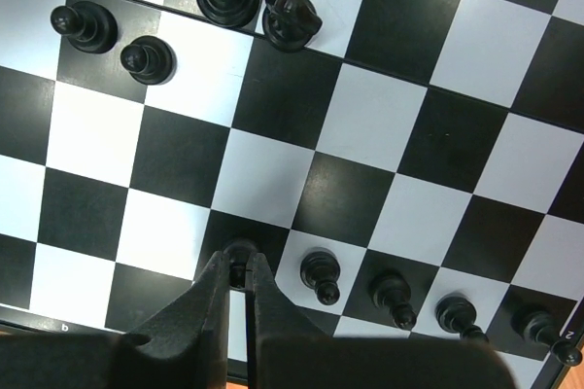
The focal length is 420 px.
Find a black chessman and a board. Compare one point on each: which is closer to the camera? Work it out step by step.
Black chessman: at (82, 20), depth: about 12.2 cm
Board: at (442, 146), depth: about 15.2 cm
Depths: 12.2 < 15.2
Answer: black chessman
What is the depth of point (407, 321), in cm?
14.9
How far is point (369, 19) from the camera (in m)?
0.14
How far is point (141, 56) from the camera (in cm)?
12.2
